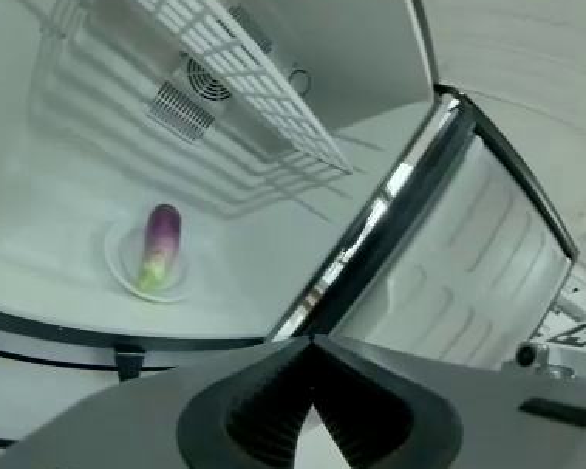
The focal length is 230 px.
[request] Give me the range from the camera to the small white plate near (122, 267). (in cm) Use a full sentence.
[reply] The camera sees the small white plate near (122, 267) at a depth of 23.3 centimeters.
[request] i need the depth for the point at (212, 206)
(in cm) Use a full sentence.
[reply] The photo places the point at (212, 206) at a depth of 40.6 centimeters.
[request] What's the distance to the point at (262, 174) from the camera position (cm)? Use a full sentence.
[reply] The distance between the lens and the point at (262, 174) is 42.2 centimeters.
